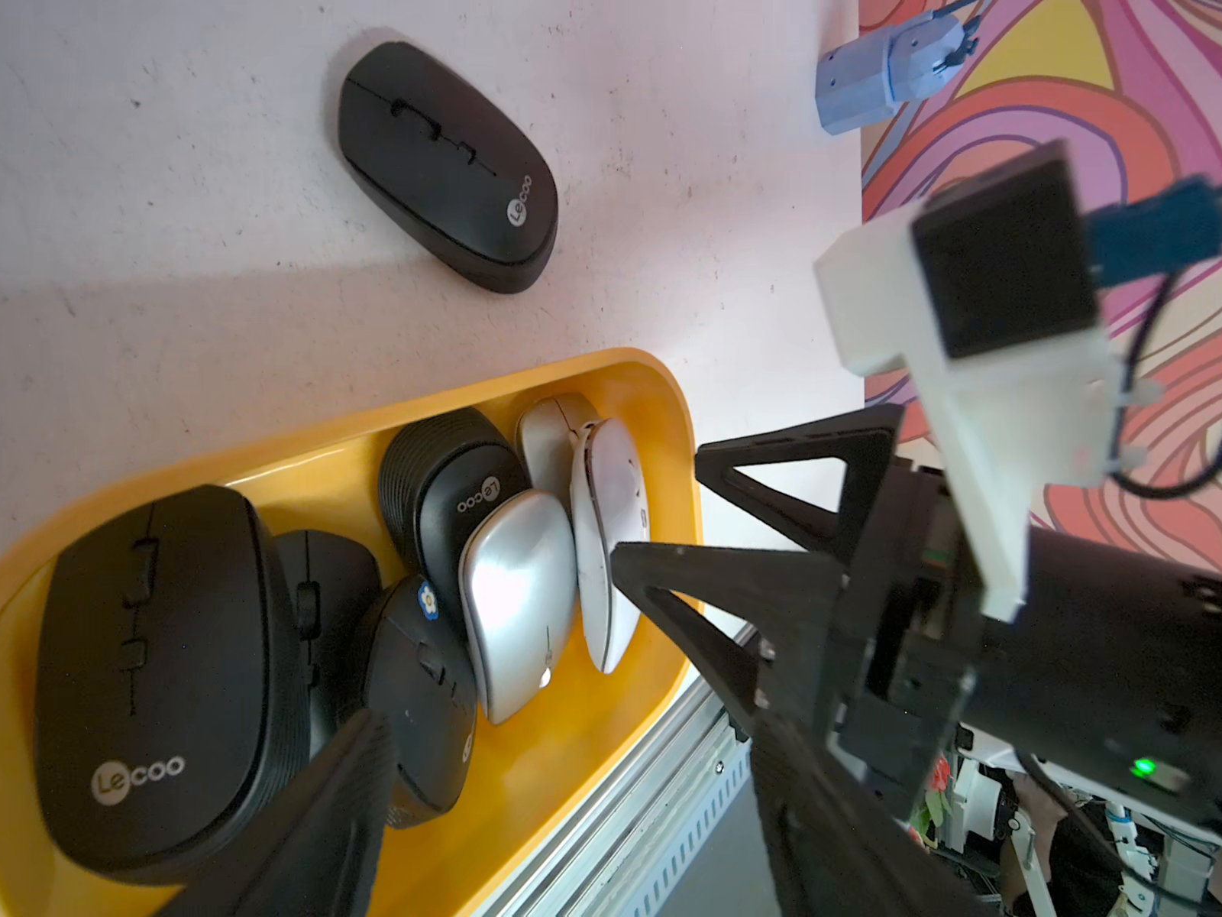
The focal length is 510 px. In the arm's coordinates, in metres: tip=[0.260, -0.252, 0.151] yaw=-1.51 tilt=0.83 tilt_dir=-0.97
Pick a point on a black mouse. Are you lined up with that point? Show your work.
Black mouse: at (452, 170)
Spot straight below the gripper: (346, 588)
Offset right in the picture ~ 0.043 m
Offset up in the picture ~ 0.140 m
Picture right, in the arm's axes = (cos(yaw), sin(yaw)) = (cos(-1.51), sin(-1.51)) = (0.061, -0.998)
Picture up, in the arm's axes = (-sin(yaw), cos(yaw)) = (0.998, 0.061)
Move = offset right * picture right + offset up * picture up = 0.043 * (0.061, -0.998) + 0.140 * (0.998, 0.061) = (0.142, -0.034) m
Target = tip + move = (0.260, -0.252) + (0.142, -0.034) = (0.402, -0.286) m
Length of the move = sqrt(0.142**2 + (-0.034)**2) = 0.146 m
Lined up (within 0.02 m)? 0.146 >= 0.02, so no
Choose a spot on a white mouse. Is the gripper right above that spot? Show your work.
White mouse: at (609, 494)
Spot straight below the gripper: (346, 588)
Offset right in the picture ~ 0.105 m
Offset up in the picture ~ 0.022 m
Picture right, in the arm's axes = (cos(yaw), sin(yaw)) = (cos(-1.51), sin(-1.51)) = (0.061, -0.998)
Picture up, in the arm's axes = (-sin(yaw), cos(yaw)) = (0.998, 0.061)
Move = offset right * picture right + offset up * picture up = 0.105 * (0.061, -0.998) + 0.022 * (0.998, 0.061) = (0.028, -0.103) m
Target = tip + move = (0.260, -0.252) + (0.028, -0.103) = (0.288, -0.355) m
Length of the move = sqrt(0.028**2 + (-0.103)**2) = 0.107 m
Lined up (within 0.02 m)? 0.107 >= 0.02, so no
